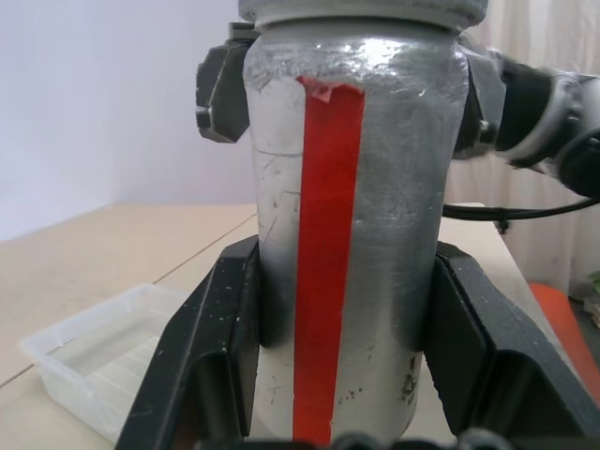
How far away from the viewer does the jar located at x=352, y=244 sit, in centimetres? 6.9 centimetres from the camera.
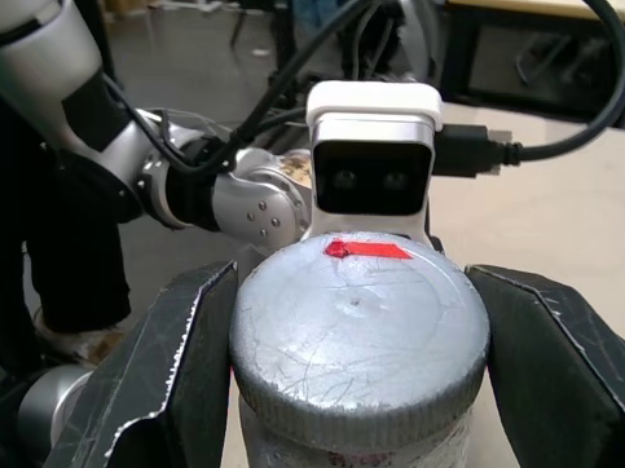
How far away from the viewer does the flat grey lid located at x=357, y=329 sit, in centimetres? 8.5 centimetres from the camera.
